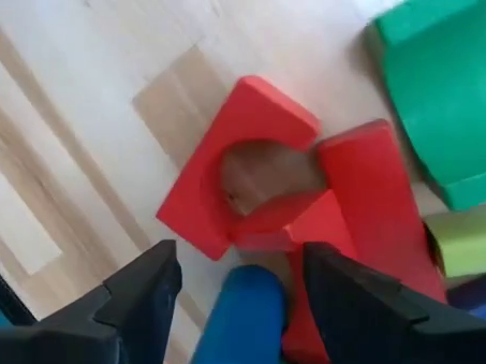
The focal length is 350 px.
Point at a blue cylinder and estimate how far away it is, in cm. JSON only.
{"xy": [234, 329], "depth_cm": 12.0}
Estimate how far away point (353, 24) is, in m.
0.115
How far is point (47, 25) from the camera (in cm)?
14.7
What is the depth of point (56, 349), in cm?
3.7
